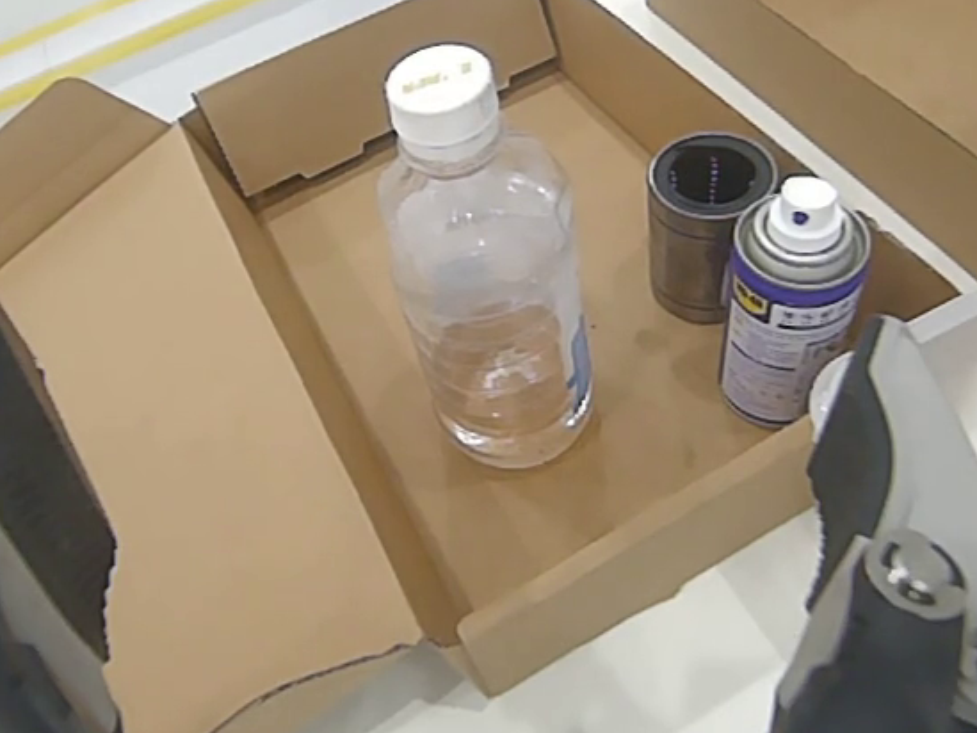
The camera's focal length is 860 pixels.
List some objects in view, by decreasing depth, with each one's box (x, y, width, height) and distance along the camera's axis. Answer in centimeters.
dark metal cylinder: [648, 133, 130, 191], 36.6 cm
spray can: [721, 176, 151, 251], 27.8 cm
white plastic part: [763, 176, 84, 80], 27.2 cm
clear plastic bottle: [379, 44, 214, 424], 25.2 cm
white plastic part: [384, 44, 116, 118], 22.8 cm

